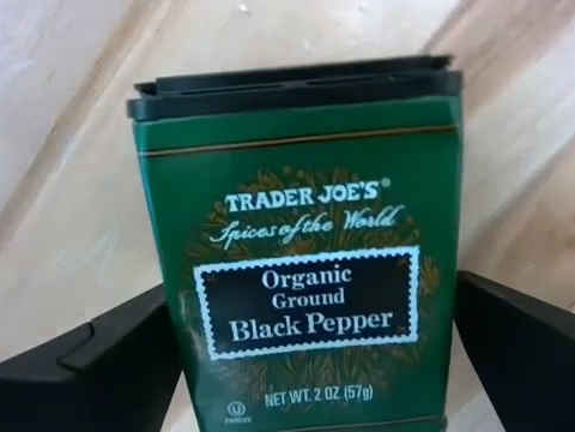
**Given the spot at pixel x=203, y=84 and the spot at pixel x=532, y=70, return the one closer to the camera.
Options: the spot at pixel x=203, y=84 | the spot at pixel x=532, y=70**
the spot at pixel x=203, y=84

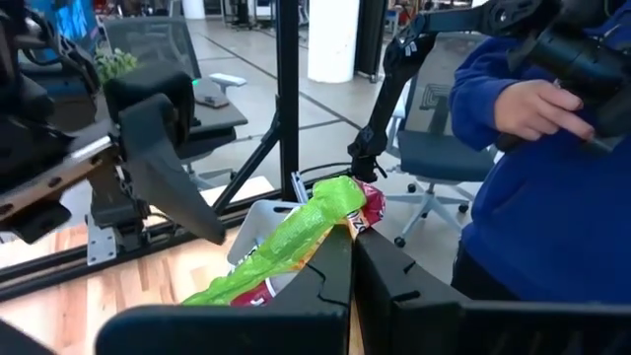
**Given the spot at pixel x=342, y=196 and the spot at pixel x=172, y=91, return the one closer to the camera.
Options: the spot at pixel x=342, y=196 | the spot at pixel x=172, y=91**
the spot at pixel x=342, y=196

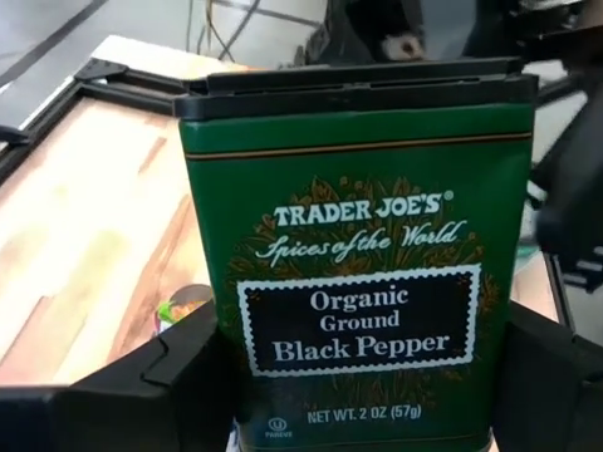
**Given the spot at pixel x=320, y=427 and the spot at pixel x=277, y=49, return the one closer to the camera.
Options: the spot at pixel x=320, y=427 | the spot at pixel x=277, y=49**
the spot at pixel x=320, y=427

